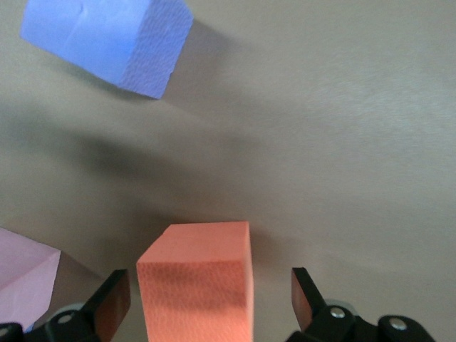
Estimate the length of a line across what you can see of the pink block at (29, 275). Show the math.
Physical span ≈ 6.4 cm
Opposite edges: (29, 239), (29, 325)
Span in pixels = 325 − 239 = 86 px
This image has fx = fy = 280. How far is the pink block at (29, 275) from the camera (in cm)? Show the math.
Depth = focal length × physical span / span in pixels = 280 × 6.4 / 86 = 20.8 cm
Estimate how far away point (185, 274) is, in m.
0.14
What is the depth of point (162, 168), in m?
0.20
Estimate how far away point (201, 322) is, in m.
0.14
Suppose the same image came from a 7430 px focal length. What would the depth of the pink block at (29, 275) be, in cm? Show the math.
Depth = focal length × physical span / span in pixels = 7430 × 6.4 / 86 = 552.9 cm
